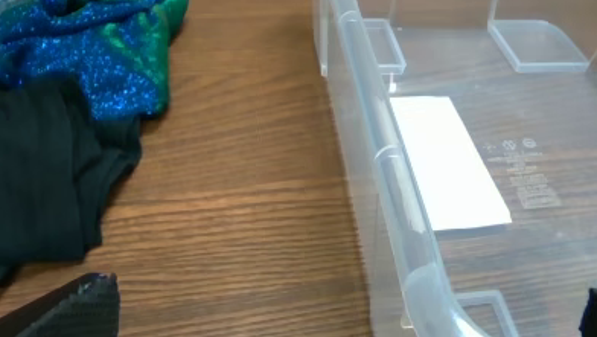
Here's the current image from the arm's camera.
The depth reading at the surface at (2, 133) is 29 cm.
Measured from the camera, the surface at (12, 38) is 33 cm away.
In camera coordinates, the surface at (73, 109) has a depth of 31 cm.
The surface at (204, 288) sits 27 cm from the camera.
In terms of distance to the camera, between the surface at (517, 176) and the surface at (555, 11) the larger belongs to the surface at (555, 11).
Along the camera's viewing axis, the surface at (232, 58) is 41 cm out.
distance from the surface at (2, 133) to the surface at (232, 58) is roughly 18 cm
